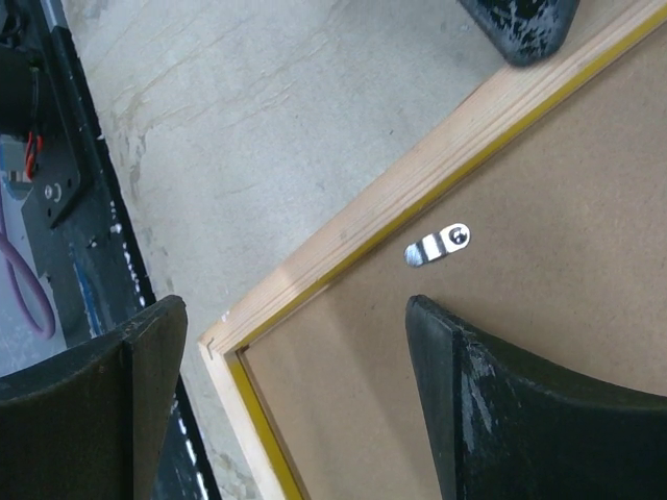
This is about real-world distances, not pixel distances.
The spot at <369, 208> and the spot at <371, 157> sit about 3 cm from each other.
Comparing how far the spot at <340, 416> and the spot at <543, 249> are from the camera, the farther is the spot at <340, 416>.
The spot at <369, 208> has a depth from the camera of 15 cm.
The spot at <97, 455> appears at a camera distance of 8 cm.
The z-distance from the camera to the spot at <105, 99> is 29 cm.
The distance separating the spot at <543, 249> and the spot at <105, 99> is roughly 28 cm.
The distance from the camera to the spot at <371, 157> is 17 cm.
Measured point to point, the spot at <97, 455> and the spot at <340, 416> are 11 cm apart.
